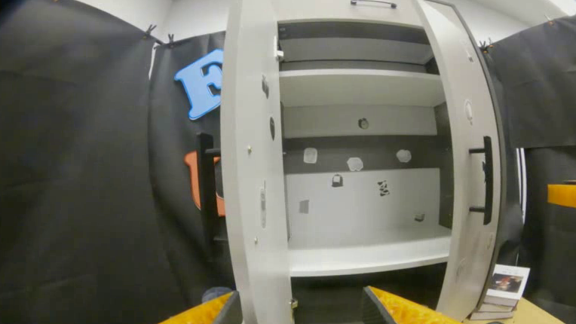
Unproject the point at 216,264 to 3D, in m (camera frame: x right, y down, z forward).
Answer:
(-0.328, 0.512, 0.953)

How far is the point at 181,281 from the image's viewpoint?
0.950 m

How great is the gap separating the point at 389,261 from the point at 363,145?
37.6 centimetres

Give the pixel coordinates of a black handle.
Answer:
(488, 180)

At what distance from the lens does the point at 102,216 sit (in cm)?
63.9

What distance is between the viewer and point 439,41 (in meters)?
0.234

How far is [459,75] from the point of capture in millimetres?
251

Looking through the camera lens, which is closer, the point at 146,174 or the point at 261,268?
the point at 261,268

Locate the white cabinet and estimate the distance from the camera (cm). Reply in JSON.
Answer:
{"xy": [363, 256], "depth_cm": 45.2}

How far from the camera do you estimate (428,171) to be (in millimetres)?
639

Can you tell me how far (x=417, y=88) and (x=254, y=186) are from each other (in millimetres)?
490

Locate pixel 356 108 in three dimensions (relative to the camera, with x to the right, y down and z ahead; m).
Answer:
(0.194, -0.181, 0.664)

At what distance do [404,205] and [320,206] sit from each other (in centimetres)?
25.5

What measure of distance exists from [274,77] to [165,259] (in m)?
0.953

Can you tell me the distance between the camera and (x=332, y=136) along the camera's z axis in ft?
2.181

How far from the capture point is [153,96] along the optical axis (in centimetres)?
98.4

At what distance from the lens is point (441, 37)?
243 millimetres

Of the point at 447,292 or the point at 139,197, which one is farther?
the point at 139,197

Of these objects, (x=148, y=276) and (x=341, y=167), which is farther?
(x=148, y=276)
